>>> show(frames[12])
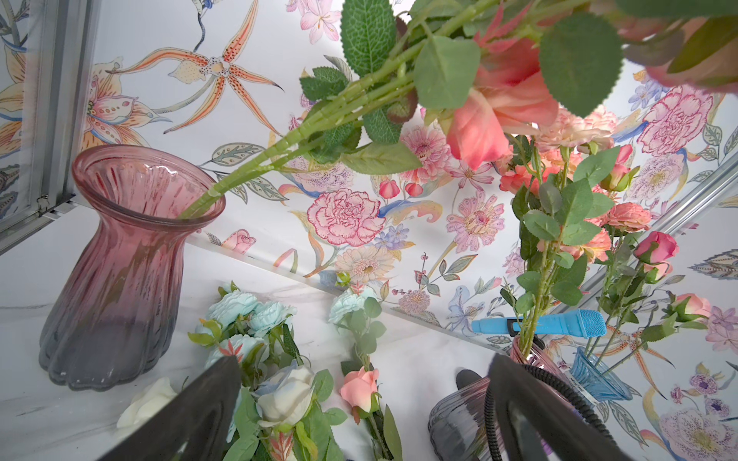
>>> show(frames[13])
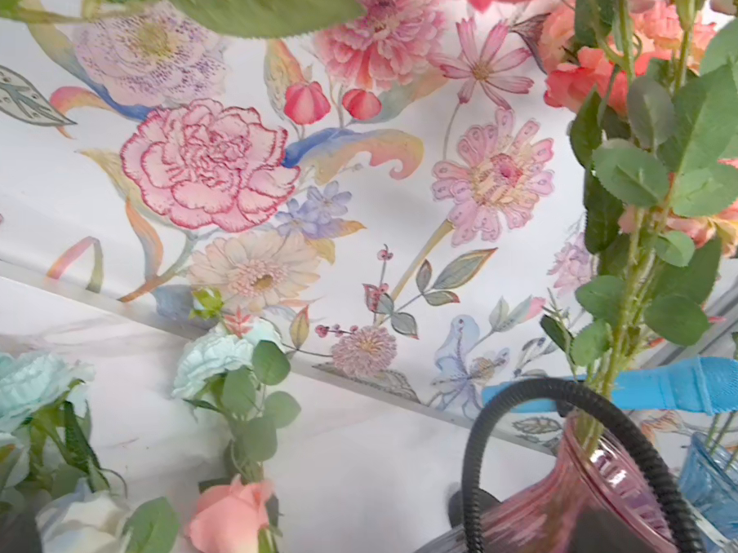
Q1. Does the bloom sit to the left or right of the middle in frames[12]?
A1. right

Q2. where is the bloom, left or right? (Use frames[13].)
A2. right

